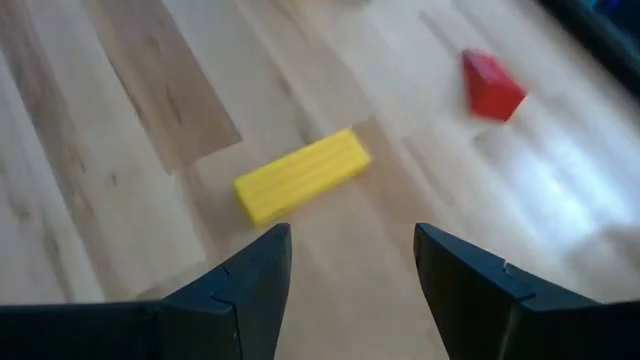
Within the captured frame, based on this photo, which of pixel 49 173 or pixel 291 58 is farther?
pixel 291 58

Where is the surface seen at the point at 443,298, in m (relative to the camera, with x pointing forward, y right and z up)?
(0.085, 0.031, -0.031)

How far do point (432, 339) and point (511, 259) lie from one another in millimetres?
72

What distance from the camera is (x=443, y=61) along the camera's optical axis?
24.9 centimetres

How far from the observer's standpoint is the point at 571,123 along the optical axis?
25.6 cm

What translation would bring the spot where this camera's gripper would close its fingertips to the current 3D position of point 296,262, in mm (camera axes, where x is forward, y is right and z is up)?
(54, -25, -22)

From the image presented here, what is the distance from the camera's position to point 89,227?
147mm

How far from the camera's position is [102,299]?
0.137m

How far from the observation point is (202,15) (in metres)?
0.211

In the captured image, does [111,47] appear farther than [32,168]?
Yes

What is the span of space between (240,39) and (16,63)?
0.386 feet

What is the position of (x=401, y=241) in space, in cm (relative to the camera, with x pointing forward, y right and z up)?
(18.1, 4.2, -3.4)

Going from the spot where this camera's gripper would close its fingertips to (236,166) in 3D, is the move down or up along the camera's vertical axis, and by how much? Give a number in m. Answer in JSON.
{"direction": "up", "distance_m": 0.026}

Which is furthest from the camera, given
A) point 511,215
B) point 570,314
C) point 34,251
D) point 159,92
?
point 511,215

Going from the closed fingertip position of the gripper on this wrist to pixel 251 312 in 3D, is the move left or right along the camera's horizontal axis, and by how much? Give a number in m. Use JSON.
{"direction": "left", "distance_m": 0.026}

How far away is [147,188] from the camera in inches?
6.28

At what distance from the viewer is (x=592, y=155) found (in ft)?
0.809

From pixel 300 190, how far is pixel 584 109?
0.844 feet

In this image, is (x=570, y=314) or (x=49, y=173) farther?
(x=49, y=173)

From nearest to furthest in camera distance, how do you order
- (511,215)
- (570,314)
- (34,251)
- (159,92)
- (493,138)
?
(570,314) → (34,251) → (159,92) → (511,215) → (493,138)

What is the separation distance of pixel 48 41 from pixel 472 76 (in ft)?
0.880

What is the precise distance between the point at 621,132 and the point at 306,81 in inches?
10.33

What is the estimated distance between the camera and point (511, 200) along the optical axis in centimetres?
21.1

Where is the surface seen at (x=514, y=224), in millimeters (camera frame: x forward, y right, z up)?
(204, 118, -28)

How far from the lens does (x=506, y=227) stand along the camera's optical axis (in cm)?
20.2

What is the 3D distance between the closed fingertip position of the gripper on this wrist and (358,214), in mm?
73

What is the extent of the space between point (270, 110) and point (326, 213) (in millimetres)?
70
